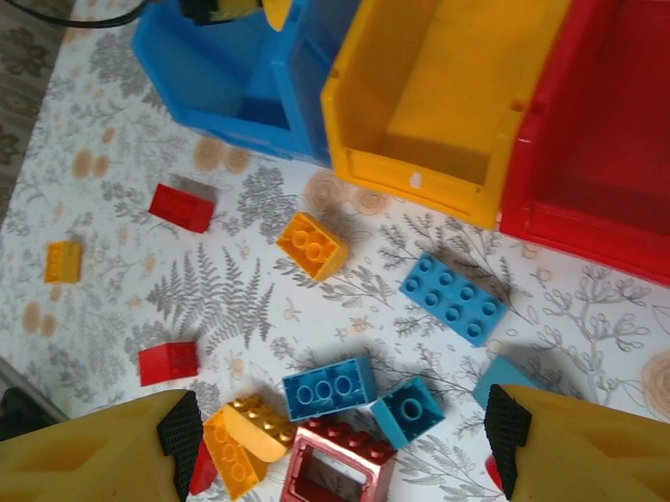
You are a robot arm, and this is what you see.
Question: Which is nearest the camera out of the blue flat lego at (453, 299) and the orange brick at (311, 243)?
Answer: The blue flat lego.

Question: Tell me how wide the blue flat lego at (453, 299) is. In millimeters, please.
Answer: 31 millimeters.

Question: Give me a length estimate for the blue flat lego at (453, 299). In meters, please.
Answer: 0.063 meters.

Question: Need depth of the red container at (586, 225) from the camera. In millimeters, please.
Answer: 215 millimeters.

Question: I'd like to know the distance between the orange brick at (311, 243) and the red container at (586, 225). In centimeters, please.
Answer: 17.6 centimeters.

